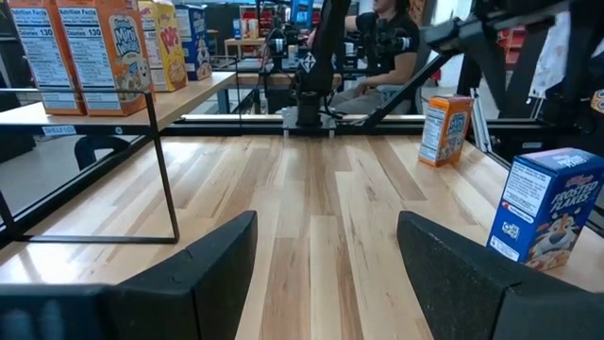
Q1. Relative to where the hand is now, is the cereal box at (554, 178) left or right? Tell me briefly.
A1. Should be right.

Q2. From the fingertips, how far forward (along the gripper axis) is the cereal box at (554, 178)? Roughly is fine. Tell me briefly.
A2. The cereal box at (554, 178): 0.15 m.

